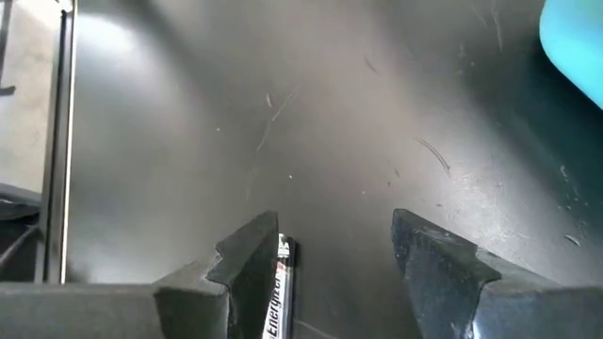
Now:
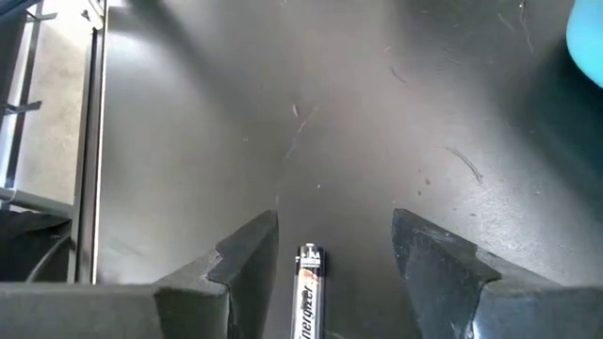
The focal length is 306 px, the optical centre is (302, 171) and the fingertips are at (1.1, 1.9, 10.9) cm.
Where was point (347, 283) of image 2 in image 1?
[318, 273]
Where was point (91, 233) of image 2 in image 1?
[61, 225]
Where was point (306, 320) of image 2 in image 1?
[273, 309]
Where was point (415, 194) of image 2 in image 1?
[385, 185]
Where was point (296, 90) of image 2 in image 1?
[270, 80]
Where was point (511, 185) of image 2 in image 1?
[476, 177]
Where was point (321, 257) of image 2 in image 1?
[290, 247]
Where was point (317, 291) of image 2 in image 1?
[285, 281]
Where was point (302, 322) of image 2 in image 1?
[270, 311]
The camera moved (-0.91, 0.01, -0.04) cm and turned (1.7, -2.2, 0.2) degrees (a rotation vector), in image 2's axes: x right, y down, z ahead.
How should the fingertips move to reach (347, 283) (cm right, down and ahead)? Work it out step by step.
In image 1: (318, 273)
Lens distortion: small
With the camera's turn undone = (318, 273) rotated by (-1.7, 2.2, -0.2) degrees = (330, 283)
Parallax in x = 330 − 347 = -17 px
Pixels from centre = 330 − 302 = 28 px
Depth = (focal length × move right − pixels from centre × move ahead) ÷ parallax = (306 × (-0.91) − 28 × (-0.04)) ÷ (-17) = (-278.46 − (-1.12)) ÷ (-17) = -277.34 ÷ (-17) = 16.3 cm
Right of the camera = (x − centre x) × depth ÷ focal length = (347 − 302) × 16.3 ÷ 306 = 2.4 cm
Down from the camera = (y − centre y) × depth ÷ focal length = (283 − 171) × 16.3 ÷ 306 = 6.0 cm
Offset = (right, down, depth) − fingertips = (2.4, 6.0, 16.3) − (1.1, 1.9, 10.9) = (1.3, 4.1, 5.4) cm
Would the fingertips close on that exact spot? no
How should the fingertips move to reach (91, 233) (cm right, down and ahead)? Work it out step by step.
In image 1: (61, 225)
Lens distortion: small
With the camera's turn undone = (61, 225) rotated by (-1.7, 2.2, -0.2) degrees = (78, 234)
Parallax in x = 78 − 91 = -13 px
Pixels from centre = 78 − 302 = -224 px
Depth = (focal length × move right − pixels from centre × move ahead) ÷ parallax = (306 × (-0.91) − (-224) × (-0.04)) ÷ (-13) = (-278.46 − 8.96) ÷ (-13) = -287.42 ÷ (-13) = 22.1 cm
Right of the camera ≈ -15.4 cm
Down from the camera ≈ 4.5 cm
Offset = (right, down, depth) − fingertips = (-15.4, 4.5, 22.1) − (1.1, 1.9, 10.9) = (-16.5, 2.6, 11.2) cm
Would the fingertips close on that exact spot? no
